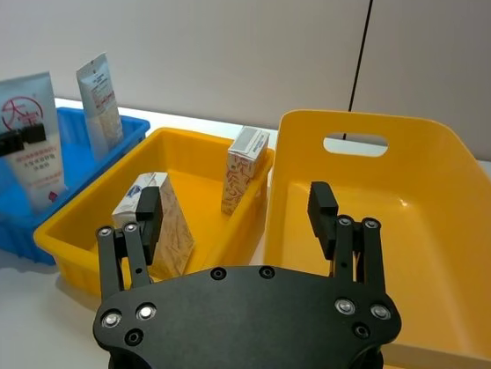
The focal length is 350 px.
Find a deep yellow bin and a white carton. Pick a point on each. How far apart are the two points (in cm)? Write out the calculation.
Deep yellow bin: at (436, 205), depth ≈ 40.8 cm
White carton: at (247, 151), depth ≈ 38.9 cm
Difference in the image plane ≈ 23.6 cm
Depth difference = 40.8 − 38.9 = 1.9 cm
Distance = √(difference in the image plane² + depth difference²) = √(23.6² + 1.9²) = 23.7 cm
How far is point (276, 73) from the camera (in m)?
0.60
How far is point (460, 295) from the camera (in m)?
0.33
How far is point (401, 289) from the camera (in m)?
0.35
